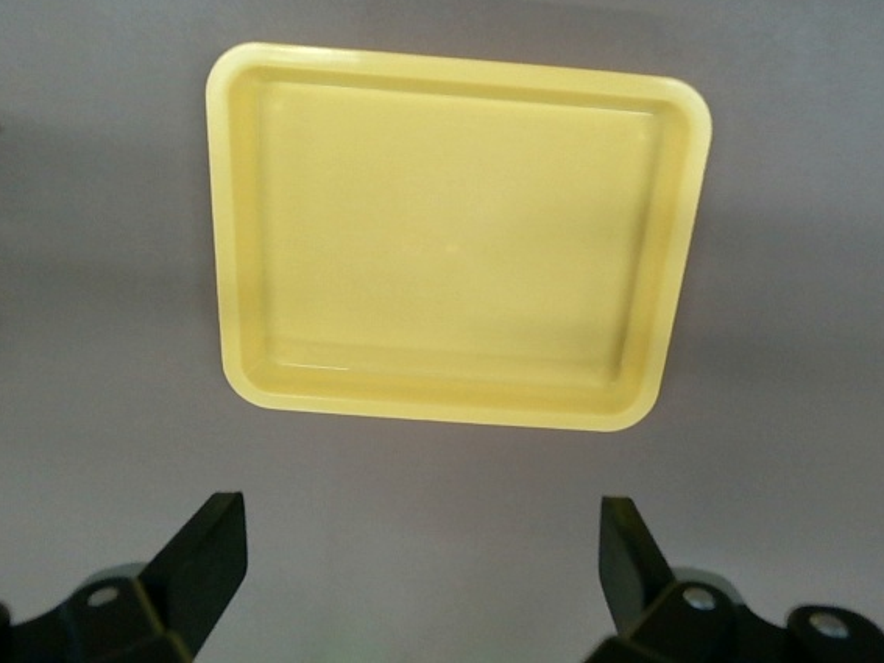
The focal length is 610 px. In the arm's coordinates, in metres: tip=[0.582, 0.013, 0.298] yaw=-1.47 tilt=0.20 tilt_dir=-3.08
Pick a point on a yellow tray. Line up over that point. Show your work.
Yellow tray: at (454, 237)
Going straight down, the gripper lands at: (454, 246)
Gap right in the picture ≈ 0.000 m
Gap up in the picture ≈ 0.007 m
Picture right, in the arm's axes = (cos(yaw), sin(yaw)) = (cos(-1.47), sin(-1.47)) = (0.101, -0.995)
Picture up, in the arm's axes = (-sin(yaw), cos(yaw)) = (0.995, 0.101)
Move = gap right × picture right + gap up × picture up = 0.000 × (0.101, -0.995) + 0.007 × (0.995, 0.101) = (0.007, 0.001) m
Goal = tip + move = (0.582, 0.013) + (0.007, 0.001) = (0.589, 0.014) m
Distance to move = √(0.007² + 0.001²) = 0.007 m
Lined up before moving (within 0.02 m)? 0.007 < 0.02, so yes
